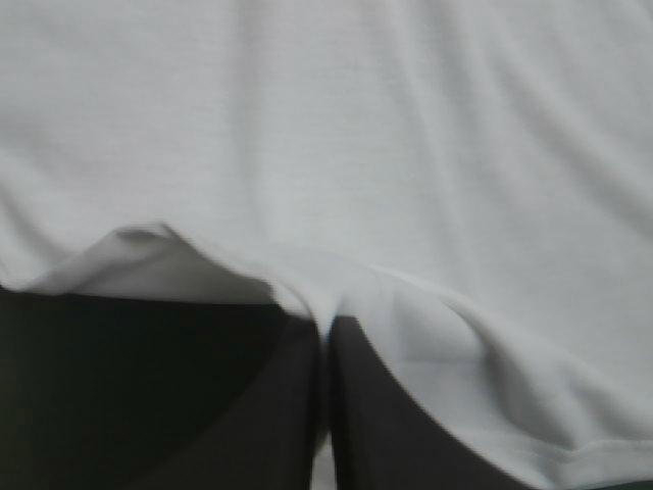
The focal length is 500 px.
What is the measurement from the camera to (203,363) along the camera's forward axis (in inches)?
6.71

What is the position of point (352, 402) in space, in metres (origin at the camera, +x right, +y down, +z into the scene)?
(0.005, 0.029, 0.080)

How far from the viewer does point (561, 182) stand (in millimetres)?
216

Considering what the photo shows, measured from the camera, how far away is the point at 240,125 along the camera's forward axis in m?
0.176

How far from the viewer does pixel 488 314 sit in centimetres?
19.6

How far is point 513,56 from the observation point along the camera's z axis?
0.686 ft

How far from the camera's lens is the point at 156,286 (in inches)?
6.51

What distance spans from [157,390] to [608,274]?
19.0 centimetres

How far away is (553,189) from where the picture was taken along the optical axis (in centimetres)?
21.5

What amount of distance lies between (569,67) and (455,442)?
0.198 m

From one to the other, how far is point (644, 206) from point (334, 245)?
147 millimetres

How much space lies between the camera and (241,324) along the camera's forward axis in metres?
0.174

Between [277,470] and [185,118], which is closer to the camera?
[277,470]

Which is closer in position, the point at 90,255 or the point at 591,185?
the point at 90,255

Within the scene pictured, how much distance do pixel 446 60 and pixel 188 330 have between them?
0.461ft

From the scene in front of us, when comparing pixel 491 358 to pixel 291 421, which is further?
pixel 491 358

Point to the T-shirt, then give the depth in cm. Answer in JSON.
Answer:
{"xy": [337, 134], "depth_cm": 18.7}

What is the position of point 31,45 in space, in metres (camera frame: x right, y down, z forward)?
(-0.090, -0.054, 0.157)
